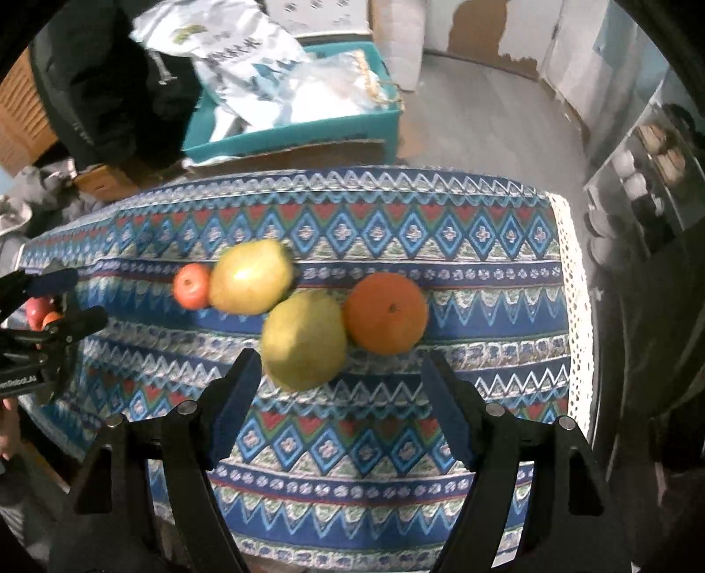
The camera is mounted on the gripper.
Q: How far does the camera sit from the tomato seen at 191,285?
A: 22.5 cm.
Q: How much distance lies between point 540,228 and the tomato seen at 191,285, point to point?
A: 35.9 cm.
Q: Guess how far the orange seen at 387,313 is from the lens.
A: 19.2 cm.
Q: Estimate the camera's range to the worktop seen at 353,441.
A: 21.3 cm.
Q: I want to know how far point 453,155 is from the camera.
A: 74.4 cm.
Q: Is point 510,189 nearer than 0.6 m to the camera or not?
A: Yes.
